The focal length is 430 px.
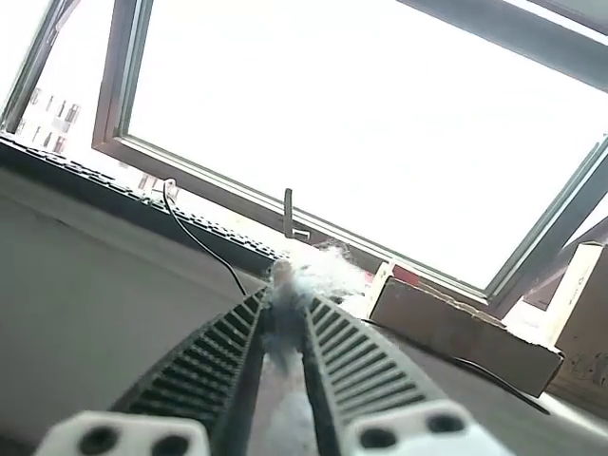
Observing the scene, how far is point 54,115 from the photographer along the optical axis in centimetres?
66.5

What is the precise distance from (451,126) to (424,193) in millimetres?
122

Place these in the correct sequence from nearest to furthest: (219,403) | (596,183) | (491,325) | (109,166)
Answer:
(219,403)
(491,325)
(596,183)
(109,166)

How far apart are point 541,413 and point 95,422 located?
18.55 inches

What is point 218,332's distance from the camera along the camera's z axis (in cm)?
10.4

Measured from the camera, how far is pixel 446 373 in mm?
424

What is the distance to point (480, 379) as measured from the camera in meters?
0.424

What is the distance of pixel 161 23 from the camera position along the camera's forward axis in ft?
2.327

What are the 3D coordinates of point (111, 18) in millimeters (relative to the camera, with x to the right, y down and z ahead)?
(-301, -327, 672)

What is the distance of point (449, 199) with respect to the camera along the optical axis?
755 mm

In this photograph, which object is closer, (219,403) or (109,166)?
(219,403)

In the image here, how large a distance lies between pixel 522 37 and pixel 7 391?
2.557 feet

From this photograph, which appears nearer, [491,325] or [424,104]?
[491,325]

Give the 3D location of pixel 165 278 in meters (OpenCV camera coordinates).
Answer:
(-0.145, 0.053, 0.450)

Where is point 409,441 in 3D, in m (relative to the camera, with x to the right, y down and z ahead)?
(0.018, 0.037, 0.074)

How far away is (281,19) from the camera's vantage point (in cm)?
68.0

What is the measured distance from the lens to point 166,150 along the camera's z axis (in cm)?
79.6

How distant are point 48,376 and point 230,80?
514 millimetres

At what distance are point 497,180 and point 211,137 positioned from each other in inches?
19.84

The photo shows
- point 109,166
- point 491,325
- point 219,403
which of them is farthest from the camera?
point 109,166

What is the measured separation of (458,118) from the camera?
0.696 m

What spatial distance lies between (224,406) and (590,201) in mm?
730

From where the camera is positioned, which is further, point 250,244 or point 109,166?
point 109,166
